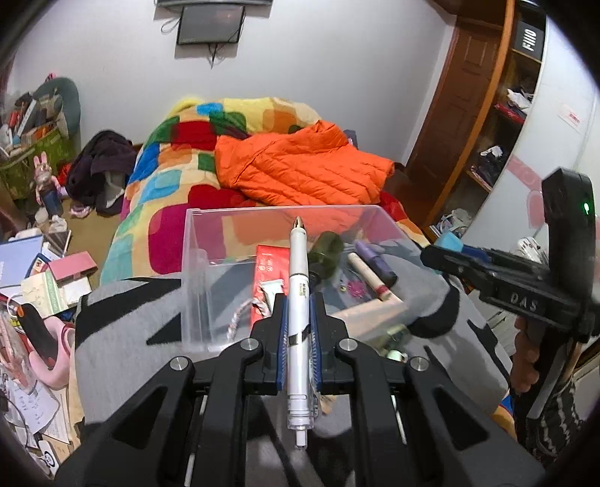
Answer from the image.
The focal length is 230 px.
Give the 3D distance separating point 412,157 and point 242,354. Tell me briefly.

The distance separating point 412,157 and point 242,354 is roughly 266.0 cm.

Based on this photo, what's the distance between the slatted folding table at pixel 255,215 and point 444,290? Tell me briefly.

I can't tell, because I don't see any slatted folding table.

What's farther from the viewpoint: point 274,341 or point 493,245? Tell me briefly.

Looking at point 274,341 and point 493,245, the one further back is point 493,245.

